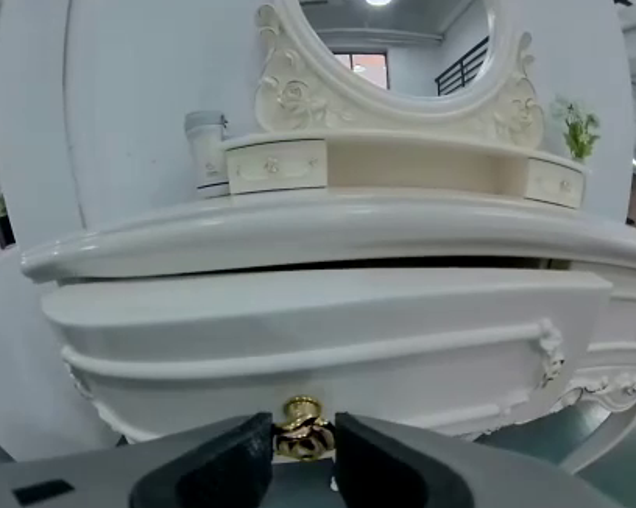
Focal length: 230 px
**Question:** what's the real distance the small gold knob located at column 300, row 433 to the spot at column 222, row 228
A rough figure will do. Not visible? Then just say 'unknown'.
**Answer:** Roughly 106 millimetres.

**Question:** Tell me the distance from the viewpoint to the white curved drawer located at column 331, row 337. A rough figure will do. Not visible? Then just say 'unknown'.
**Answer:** Roughly 104 millimetres.

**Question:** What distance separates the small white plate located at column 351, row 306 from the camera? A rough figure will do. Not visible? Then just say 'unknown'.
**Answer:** unknown

